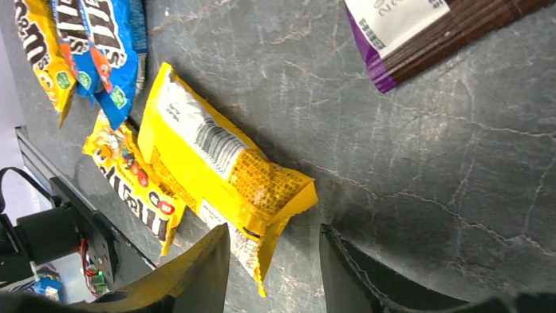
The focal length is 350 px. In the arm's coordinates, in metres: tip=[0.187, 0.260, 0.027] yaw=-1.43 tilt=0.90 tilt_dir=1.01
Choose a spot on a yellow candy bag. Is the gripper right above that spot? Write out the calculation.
Yellow candy bag: pixel (158, 208)
Going straight down, the gripper lands at: (273, 231)
Error right in the image ≈ -0.116 m
Error up in the image ≈ -0.024 m (measured parallel to the ground, though from here the point appears above the landing spot)
Image right, in the arm's axes = (cos(yaw), sin(yaw)) = (cos(-1.43), sin(-1.43)) = (0.140, -0.990)
Image up, in the arm's axes = (-sin(yaw), cos(yaw)) = (0.990, 0.140)
Move = error right × image right + error up × image up = -0.116 × (0.140, -0.990) + (-0.024) × (0.990, 0.140) = (-0.040, 0.111) m
New position = tip + move = (0.187, 0.260) + (-0.040, 0.111) = (0.147, 0.371) m
Length of the move = √((-0.040)² + 0.111²) = 0.118 m
Lined up (within 0.02 m)? 0.118 ≥ 0.02, so no
